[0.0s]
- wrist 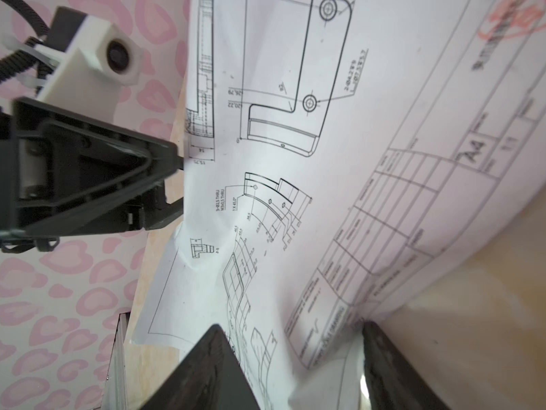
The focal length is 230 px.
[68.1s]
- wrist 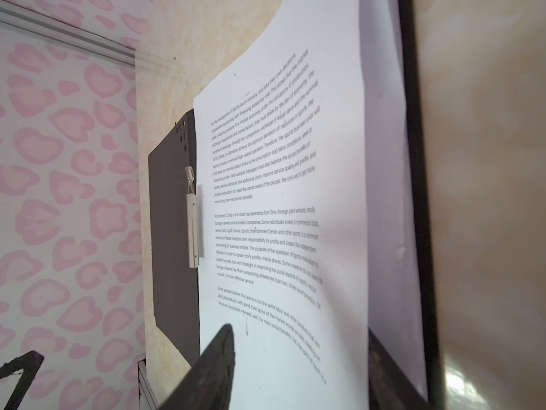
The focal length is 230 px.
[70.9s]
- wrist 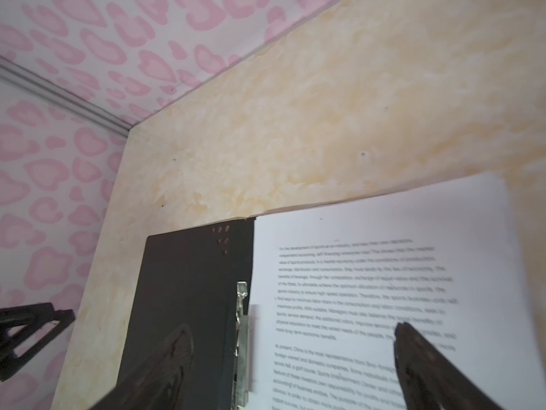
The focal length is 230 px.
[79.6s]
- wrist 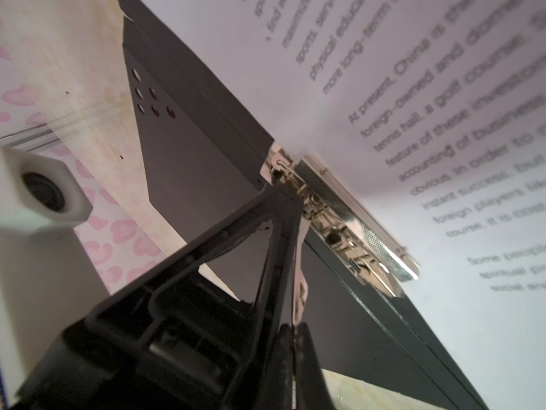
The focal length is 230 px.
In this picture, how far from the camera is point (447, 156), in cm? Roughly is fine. 7cm
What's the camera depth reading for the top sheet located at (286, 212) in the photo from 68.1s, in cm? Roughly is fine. 15cm
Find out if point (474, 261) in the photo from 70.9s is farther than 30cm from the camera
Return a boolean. false
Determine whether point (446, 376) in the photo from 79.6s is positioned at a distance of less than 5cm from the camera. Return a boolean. false
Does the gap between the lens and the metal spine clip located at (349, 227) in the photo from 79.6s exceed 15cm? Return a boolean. false
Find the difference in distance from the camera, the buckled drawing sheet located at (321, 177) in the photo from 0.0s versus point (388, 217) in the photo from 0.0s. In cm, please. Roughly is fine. 4cm
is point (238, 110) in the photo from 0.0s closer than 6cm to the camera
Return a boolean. false
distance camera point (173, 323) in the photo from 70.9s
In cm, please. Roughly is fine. 32cm
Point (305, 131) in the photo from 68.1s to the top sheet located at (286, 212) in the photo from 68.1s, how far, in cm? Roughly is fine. 5cm
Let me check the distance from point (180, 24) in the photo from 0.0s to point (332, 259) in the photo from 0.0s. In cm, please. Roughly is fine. 50cm
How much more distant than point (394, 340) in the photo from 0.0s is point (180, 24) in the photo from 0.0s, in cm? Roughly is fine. 34cm
